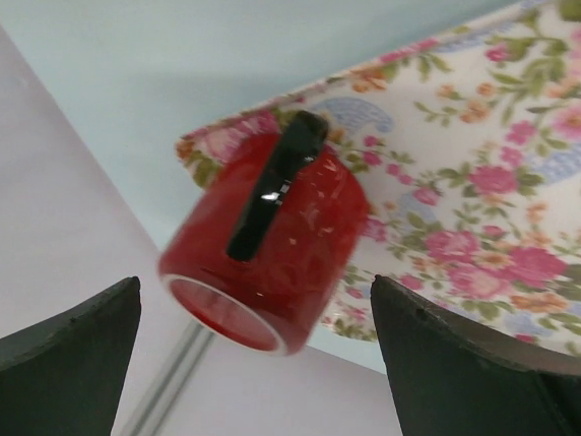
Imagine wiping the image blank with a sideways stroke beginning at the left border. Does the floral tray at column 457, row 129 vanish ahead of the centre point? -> no
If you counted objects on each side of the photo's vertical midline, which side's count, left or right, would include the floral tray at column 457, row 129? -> right
